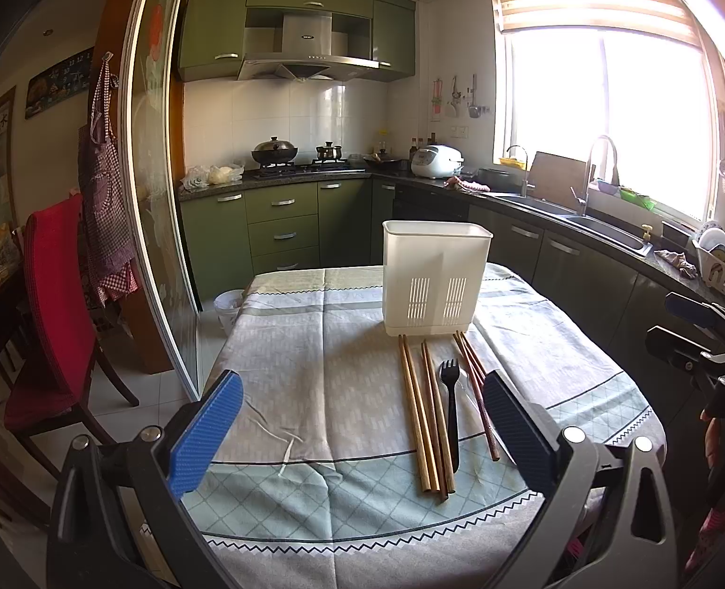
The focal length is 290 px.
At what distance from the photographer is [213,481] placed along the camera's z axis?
8.06 inches

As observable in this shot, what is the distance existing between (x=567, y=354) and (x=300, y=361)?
40.4 centimetres

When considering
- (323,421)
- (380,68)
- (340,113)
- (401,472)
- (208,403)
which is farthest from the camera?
(340,113)

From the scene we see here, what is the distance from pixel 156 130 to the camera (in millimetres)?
892

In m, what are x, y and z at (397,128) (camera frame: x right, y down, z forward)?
(0.298, -1.396, 2.159)

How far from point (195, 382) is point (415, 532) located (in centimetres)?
117.6

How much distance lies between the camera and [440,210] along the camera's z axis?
1381mm

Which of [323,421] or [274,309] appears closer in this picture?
[323,421]

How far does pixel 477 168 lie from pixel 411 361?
173.1 centimetres

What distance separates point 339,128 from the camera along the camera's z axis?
2.110 metres

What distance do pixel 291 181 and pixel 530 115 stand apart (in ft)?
5.152

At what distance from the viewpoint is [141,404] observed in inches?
40.00

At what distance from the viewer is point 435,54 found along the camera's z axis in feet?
5.275

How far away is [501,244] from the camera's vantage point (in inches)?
43.35

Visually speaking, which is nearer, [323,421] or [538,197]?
[323,421]

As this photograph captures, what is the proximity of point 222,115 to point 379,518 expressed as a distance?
2.326 meters

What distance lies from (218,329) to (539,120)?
2.323 m

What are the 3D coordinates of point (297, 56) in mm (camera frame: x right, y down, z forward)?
(-410, -1508, 1351)

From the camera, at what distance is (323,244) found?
194.1 centimetres

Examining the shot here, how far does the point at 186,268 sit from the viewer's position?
153.7cm

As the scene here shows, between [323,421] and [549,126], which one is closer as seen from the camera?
[323,421]

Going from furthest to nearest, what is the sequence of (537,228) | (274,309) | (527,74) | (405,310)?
1. (527,74)
2. (537,228)
3. (274,309)
4. (405,310)

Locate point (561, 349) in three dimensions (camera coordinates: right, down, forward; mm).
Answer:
(320, 88, 382)
